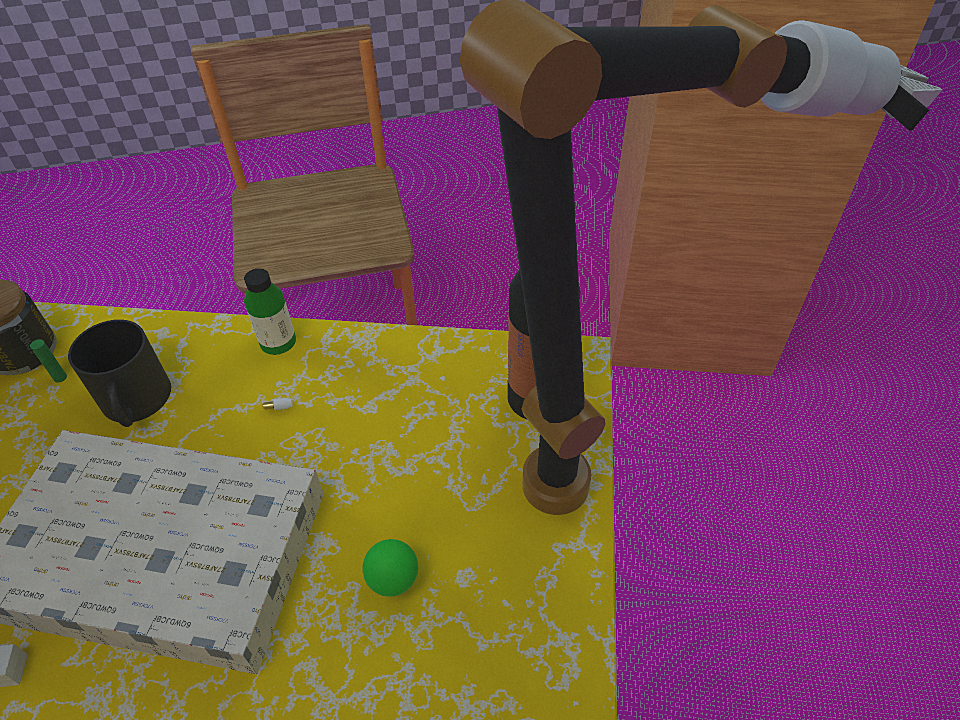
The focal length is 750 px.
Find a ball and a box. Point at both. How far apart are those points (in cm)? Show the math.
Ball: at (390, 567), depth ≈ 74.2 cm
Box: at (155, 548), depth ≈ 76.1 cm
Offset across the image ≈ 24.0 cm
Depth offset = 76.1 - 74.2 = 1.9 cm
Straight-line distance = √(offset across the image² + depth offset²) = √(24.0² + 1.9²) = 24.1 cm
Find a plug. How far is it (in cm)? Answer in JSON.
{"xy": [278, 404], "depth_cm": 92.8}
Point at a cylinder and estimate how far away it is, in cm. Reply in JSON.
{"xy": [48, 360], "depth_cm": 94.3}
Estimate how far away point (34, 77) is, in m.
2.64
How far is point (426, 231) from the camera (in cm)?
261.4
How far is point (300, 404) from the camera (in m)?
0.94
